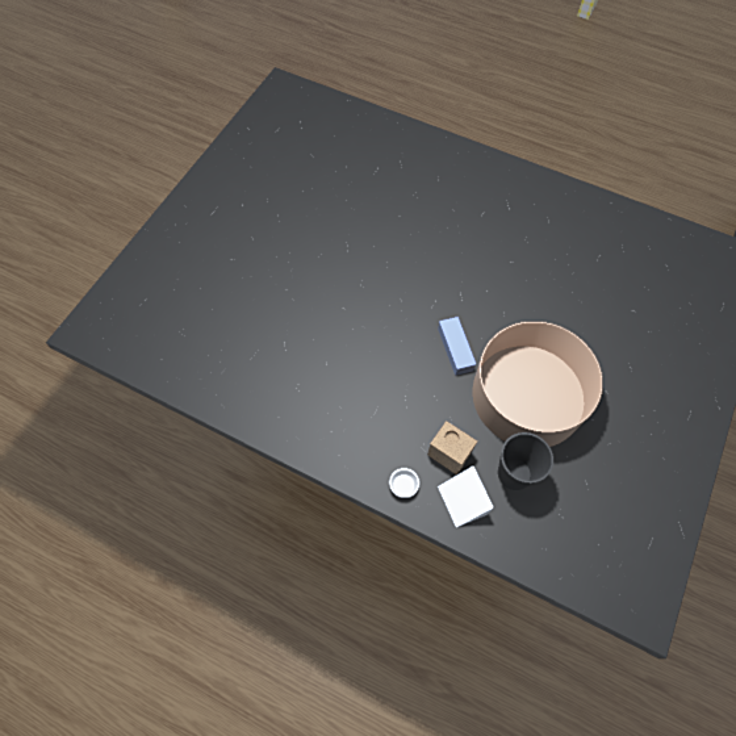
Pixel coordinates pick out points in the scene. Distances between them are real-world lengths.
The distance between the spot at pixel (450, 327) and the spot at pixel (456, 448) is 25.8 cm.
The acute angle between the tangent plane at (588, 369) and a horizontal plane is 89°.
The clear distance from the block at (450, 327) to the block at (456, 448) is 12.1 cm.
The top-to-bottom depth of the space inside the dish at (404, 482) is 1.6 cm.
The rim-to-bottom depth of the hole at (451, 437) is 1.0 cm.
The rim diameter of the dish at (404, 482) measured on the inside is 4.6 cm.
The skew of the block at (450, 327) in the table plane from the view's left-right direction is 75°.
